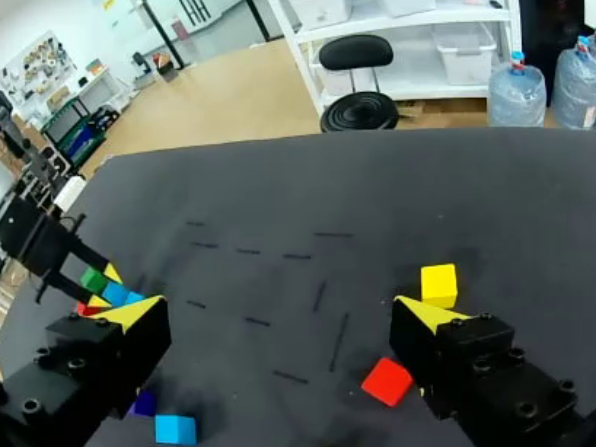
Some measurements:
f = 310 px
The distance between the camera and the spot at column 303, row 431 comes out to 227 millimeters.
The distance between the camera and the spot at column 309, row 307 comes out to 303 millimeters.
The distance between the camera and the spot at column 190, row 96 comes out to 3026 millimeters.
The distance between the camera and the spot at column 494, row 45 comes out to 1037 millimeters.
The distance between the camera and the spot at column 57, row 61 comes out to 3027 millimeters.
The distance between the camera and the spot at column 465, row 171 comes out to 327 millimeters.
